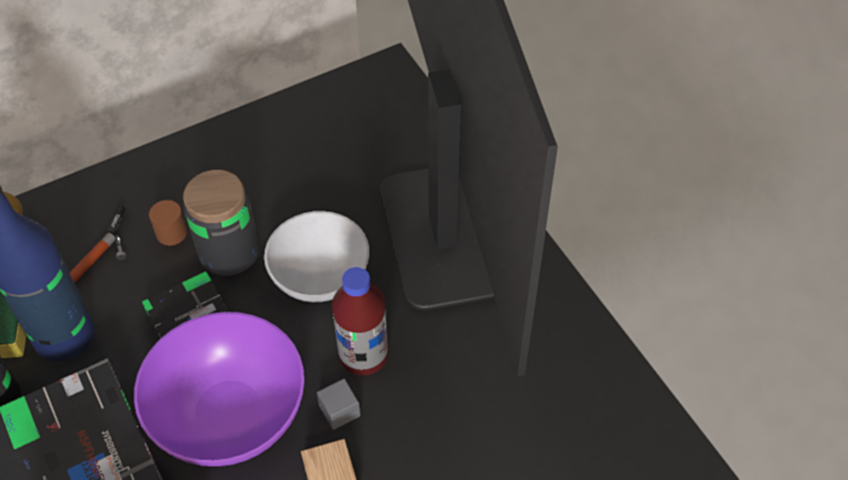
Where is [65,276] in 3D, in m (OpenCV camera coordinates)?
(-0.409, 0.042, 1.239)

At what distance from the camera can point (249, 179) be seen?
1.49 meters

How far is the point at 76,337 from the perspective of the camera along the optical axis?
130.4cm

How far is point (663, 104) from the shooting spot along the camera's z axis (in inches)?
103.77

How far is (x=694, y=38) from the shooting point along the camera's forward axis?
2767 mm

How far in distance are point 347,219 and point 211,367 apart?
25.3cm

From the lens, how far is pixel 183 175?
149.1 cm

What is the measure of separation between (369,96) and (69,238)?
0.46 m

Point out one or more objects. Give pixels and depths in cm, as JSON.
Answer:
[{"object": "bottle", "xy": [360, 323], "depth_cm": 121.4}, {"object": "battery", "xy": [116, 219], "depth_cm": 143.6}]

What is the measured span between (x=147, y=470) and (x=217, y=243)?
29.2 centimetres

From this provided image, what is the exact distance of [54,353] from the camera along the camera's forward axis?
1308 mm

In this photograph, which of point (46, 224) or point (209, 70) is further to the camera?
point (209, 70)

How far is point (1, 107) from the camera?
1.58m

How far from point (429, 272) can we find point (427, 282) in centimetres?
1.5

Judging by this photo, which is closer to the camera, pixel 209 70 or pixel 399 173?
pixel 399 173

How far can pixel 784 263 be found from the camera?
7.751ft

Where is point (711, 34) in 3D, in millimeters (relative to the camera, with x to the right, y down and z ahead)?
(736, -526, 2775)
